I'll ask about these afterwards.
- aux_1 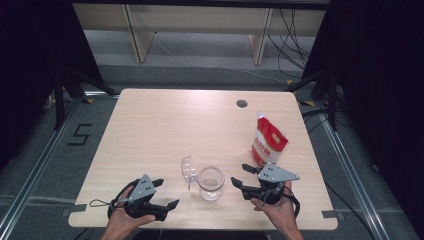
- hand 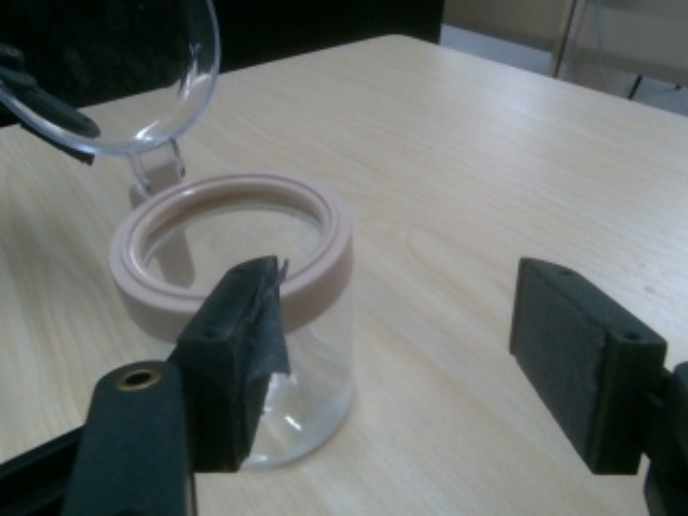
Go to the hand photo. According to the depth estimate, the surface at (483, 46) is 177 cm from the camera.
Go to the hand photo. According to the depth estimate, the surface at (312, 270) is 14 cm from the camera.
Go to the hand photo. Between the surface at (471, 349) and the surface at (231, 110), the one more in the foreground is the surface at (471, 349).
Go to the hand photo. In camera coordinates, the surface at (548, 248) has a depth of 29 cm.
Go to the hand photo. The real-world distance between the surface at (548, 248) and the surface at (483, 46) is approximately 174 cm.
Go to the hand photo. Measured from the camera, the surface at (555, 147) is 40 cm away.
